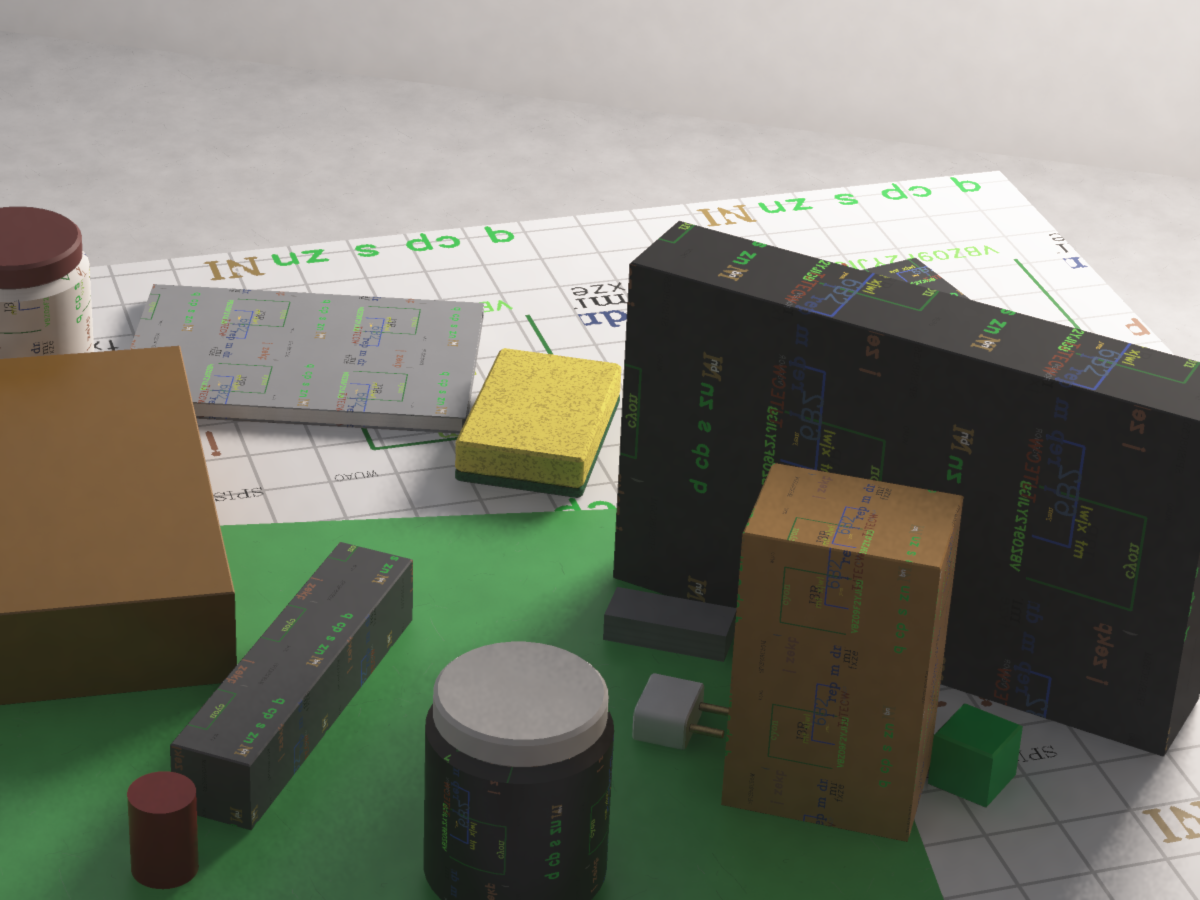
Operator: Straight-line distance, the box at pixel (x=839, y=649) to the jar at pixel (x=517, y=776)?
1) 1.1 feet 2) 0.3 feet 3) 0.6 feet 4) 0.1 feet
Robot: 3
Operator: What's the depth of the box at pixel (x=839, y=649) in this frame?
1) 4.5 feet 2) 1.5 feet 3) 3.1 feet 4) 2.1 feet
Robot: 1
Operator: whats closer to the camera the spot at (x=668, y=319) or the jar at pixel (x=517, y=776)
1) the jar at pixel (x=517, y=776) 2) the spot at (x=668, y=319)
Robot: 1
Operator: Is the spot at (x=456, y=534) nearer than 3 feet to the camera or not?
1) Yes 2) No
Robot: 2
Operator: Out of the spot at (x=226, y=33) and the spot at (x=307, y=631), which is closer in?
1) the spot at (x=226, y=33) 2) the spot at (x=307, y=631)
Robot: 2
